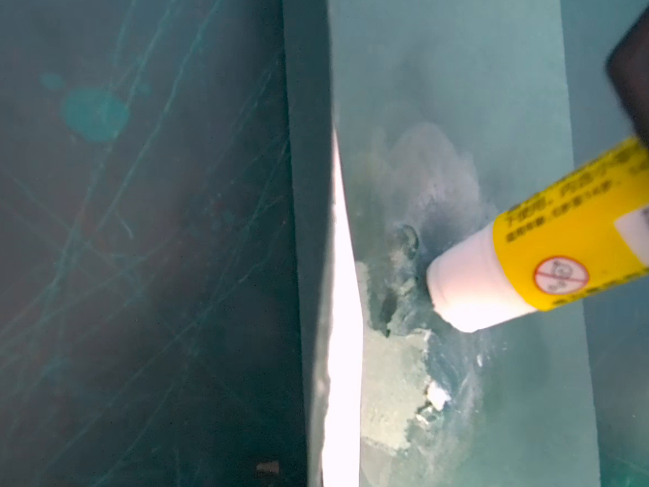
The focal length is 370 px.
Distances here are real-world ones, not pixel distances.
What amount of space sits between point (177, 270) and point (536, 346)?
11.6cm

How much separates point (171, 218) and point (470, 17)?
0.113m

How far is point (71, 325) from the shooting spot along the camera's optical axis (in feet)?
0.239

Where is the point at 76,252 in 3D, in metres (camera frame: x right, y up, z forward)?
(-0.052, -0.002, 0.075)

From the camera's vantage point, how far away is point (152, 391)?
0.253ft

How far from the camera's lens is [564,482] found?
4.85 inches

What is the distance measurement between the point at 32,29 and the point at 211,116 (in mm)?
37

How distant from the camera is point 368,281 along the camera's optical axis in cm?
10.2

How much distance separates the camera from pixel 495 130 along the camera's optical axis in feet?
0.425

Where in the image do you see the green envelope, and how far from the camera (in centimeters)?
[472,74], 12.8 centimeters

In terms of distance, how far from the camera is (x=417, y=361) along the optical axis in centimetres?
10.5

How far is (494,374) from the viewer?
0.116m

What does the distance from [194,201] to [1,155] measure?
37mm

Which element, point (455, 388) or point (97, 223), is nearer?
point (97, 223)

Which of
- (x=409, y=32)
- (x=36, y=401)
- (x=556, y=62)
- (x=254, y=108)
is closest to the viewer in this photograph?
(x=36, y=401)

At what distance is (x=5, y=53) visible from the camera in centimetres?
7.5

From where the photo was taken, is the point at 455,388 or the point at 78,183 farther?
the point at 455,388

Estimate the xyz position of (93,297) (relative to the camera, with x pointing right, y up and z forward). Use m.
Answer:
(-0.049, -0.011, 0.075)
